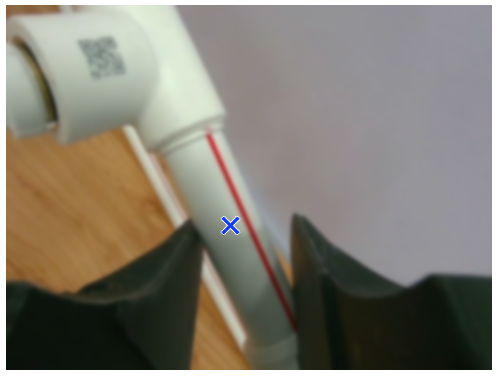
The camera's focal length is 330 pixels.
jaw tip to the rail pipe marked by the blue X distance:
3.2cm
